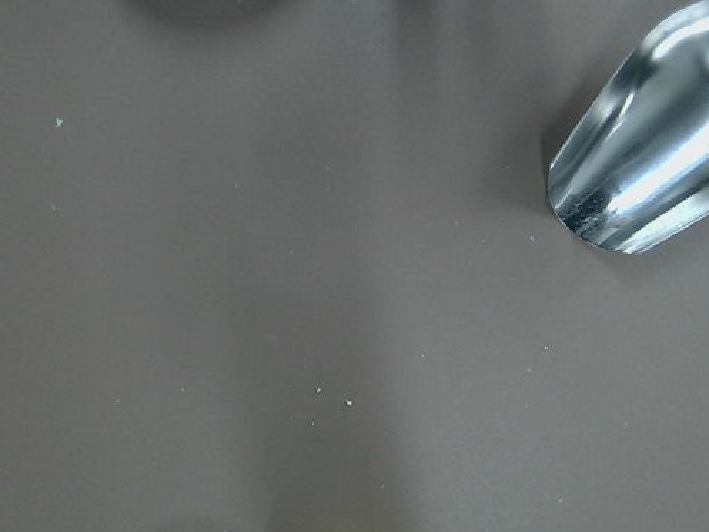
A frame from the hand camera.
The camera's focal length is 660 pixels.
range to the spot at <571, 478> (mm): 383
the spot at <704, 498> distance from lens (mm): 376
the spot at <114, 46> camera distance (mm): 407
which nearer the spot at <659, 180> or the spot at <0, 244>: spot at <659, 180>
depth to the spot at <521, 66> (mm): 383
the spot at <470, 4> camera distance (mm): 386
